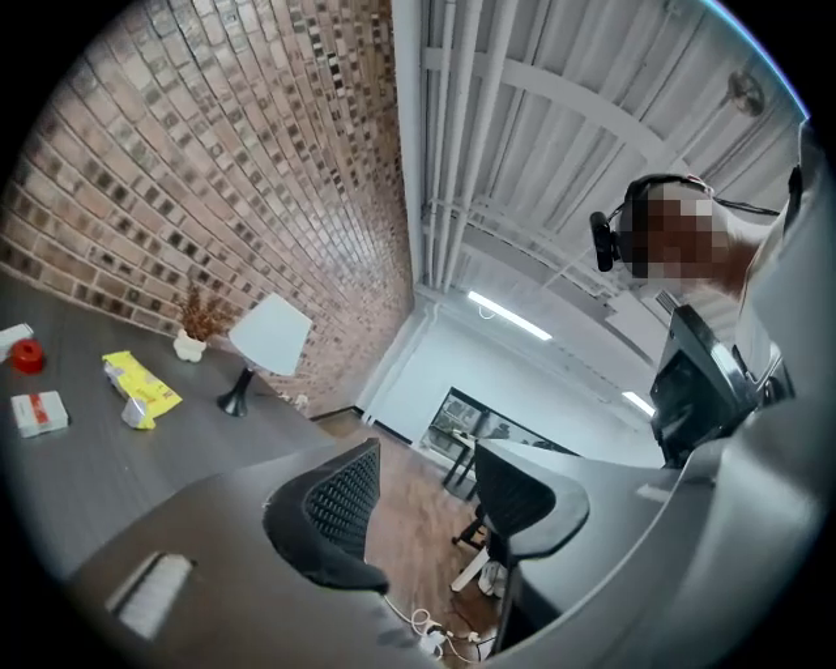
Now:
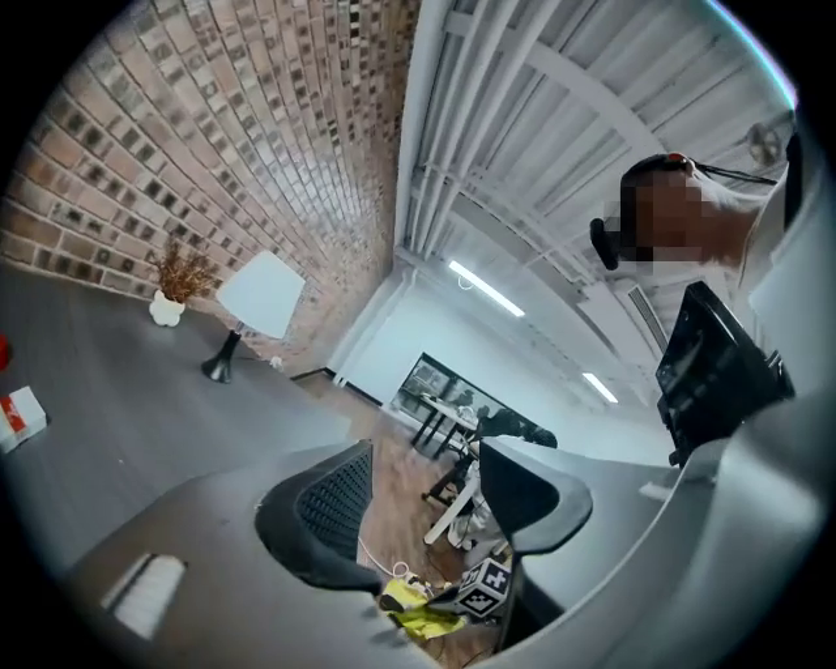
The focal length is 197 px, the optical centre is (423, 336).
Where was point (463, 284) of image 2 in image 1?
[484, 313]
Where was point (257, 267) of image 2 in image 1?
[266, 308]
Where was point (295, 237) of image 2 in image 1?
[314, 281]
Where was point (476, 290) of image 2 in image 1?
[498, 319]
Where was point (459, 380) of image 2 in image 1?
[491, 414]
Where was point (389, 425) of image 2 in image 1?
[420, 464]
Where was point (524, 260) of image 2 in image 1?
[543, 281]
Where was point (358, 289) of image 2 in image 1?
[382, 327]
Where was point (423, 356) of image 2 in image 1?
[452, 390]
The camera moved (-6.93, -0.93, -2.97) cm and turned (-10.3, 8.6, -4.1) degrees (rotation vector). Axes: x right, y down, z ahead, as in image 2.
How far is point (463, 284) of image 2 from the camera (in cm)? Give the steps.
In image 1: (484, 313)
Lens distortion: small
Corrected for the turn = (484, 313) rotated by (10.3, -8.6, 4.1) degrees = (457, 281)
Shift in x = 457 - 463 = -6 px, too small to triangulate
Estimated depth ≈ 316.5 cm
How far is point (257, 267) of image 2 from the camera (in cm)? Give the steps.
In image 1: (266, 308)
Lens distortion: too large to triangulate
Estimated depth ≈ 37.6 cm
